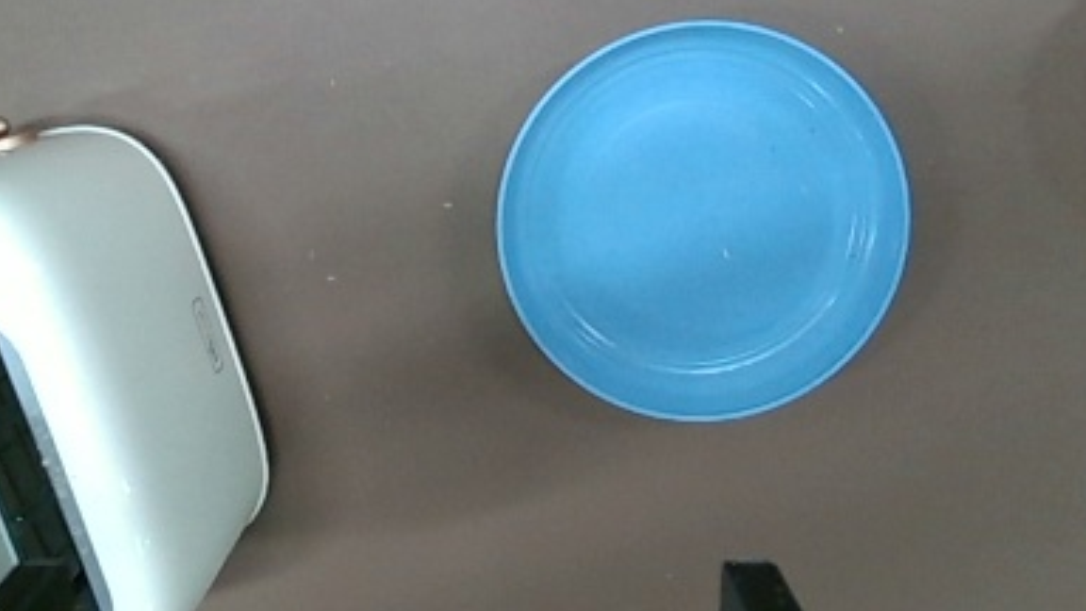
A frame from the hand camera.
[request] is the blue plate at (702,216) less than 30cm across
[reply] Yes
[request] Seen from the wrist camera, is moving the blue plate at (702,216) toward the white toaster a move to the right or to the left?
[reply] Left
